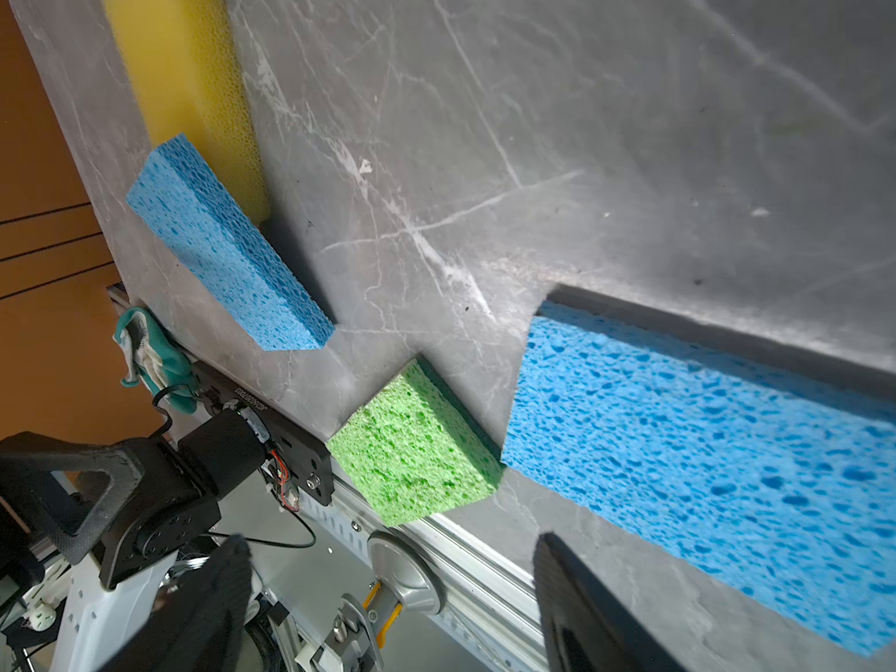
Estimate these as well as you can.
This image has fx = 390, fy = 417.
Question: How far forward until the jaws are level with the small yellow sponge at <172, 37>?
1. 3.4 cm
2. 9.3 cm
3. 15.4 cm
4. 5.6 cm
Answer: 3

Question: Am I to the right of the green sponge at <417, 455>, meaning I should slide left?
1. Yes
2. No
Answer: 2

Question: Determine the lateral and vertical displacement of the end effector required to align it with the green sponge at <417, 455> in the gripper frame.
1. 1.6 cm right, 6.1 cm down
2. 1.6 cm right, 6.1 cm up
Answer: 1

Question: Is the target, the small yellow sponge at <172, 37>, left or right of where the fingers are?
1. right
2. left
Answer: 2

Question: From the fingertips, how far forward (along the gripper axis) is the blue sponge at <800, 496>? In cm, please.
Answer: 1.7 cm

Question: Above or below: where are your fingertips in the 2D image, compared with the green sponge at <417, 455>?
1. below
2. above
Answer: 1

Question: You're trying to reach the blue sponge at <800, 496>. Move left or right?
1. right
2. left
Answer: 1

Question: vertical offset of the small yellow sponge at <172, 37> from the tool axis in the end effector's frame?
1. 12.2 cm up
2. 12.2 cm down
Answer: 1

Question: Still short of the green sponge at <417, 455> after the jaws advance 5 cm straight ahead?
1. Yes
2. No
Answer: 1

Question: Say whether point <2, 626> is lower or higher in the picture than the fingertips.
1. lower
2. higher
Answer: 1

